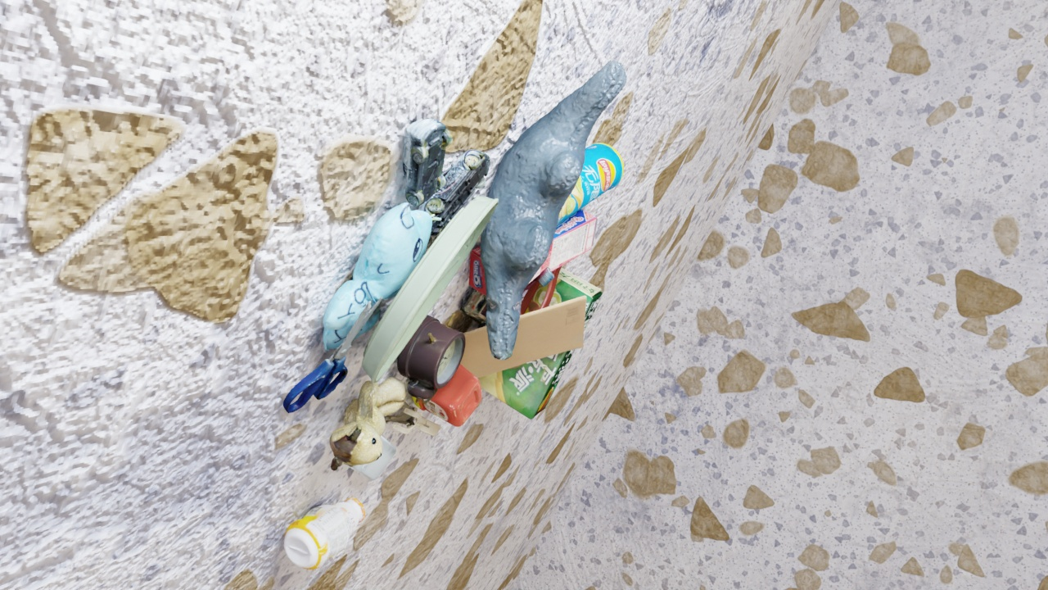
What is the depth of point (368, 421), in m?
0.84
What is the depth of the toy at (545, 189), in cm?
86.8
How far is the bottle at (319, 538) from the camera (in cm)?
93.5
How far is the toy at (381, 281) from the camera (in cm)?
72.9
